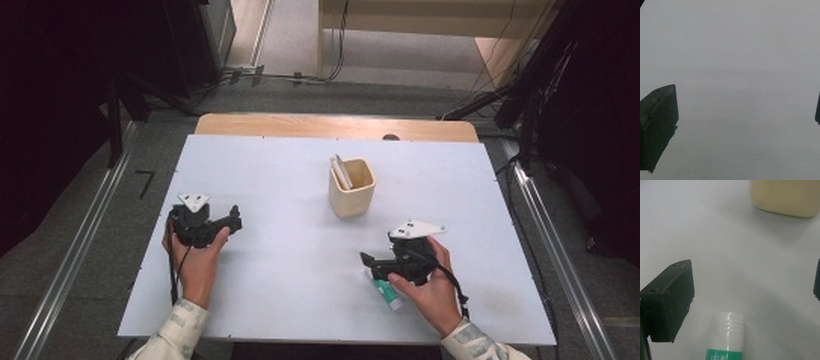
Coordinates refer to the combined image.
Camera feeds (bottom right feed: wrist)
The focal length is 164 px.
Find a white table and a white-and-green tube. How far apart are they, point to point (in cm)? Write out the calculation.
White table: pixel (640, 225), depth ≈ 20.2 cm
White-and-green tube: pixel (727, 337), depth ≈ 11.1 cm
Gap in the image plane ≈ 15.5 cm
Depth gap = 20.2 - 11.1 = 9.1 cm
Total distance = √(gap in the image plane² + depth gap²) = √(15.5² + 9.1²) = 18.0 cm
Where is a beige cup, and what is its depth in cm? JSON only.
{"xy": [791, 197], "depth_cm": 15.6}
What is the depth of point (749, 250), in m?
0.171
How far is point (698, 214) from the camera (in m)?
0.202
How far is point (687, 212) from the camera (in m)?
0.206
